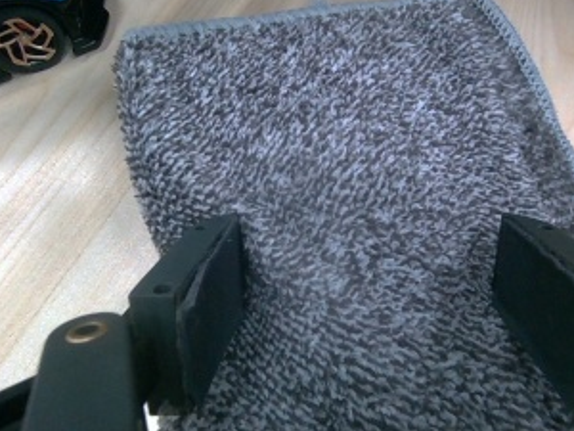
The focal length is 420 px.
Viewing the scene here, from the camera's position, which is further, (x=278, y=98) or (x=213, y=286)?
(x=278, y=98)

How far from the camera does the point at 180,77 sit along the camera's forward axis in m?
0.122

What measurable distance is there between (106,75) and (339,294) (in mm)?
113

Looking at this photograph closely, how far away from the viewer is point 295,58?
0.434 ft

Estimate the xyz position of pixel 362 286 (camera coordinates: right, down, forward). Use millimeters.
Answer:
(17, 16, 93)

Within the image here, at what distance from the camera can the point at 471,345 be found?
0.279 feet

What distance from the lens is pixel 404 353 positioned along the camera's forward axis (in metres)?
0.085

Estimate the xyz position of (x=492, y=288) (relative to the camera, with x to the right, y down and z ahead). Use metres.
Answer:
(0.047, 0.017, 0.090)

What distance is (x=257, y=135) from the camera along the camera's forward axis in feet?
0.375

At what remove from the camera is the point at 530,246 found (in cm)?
7.7

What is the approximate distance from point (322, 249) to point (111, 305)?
0.058 metres

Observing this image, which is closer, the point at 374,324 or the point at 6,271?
the point at 374,324

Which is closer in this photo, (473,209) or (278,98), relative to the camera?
(473,209)

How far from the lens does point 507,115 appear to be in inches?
4.70

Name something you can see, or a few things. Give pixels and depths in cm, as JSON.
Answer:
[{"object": "cloth", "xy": [354, 150], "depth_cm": 11.2}, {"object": "car", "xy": [14, 39], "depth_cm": 14.0}]

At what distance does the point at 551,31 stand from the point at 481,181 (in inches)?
4.32

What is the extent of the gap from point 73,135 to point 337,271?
97mm

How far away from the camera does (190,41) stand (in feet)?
0.424
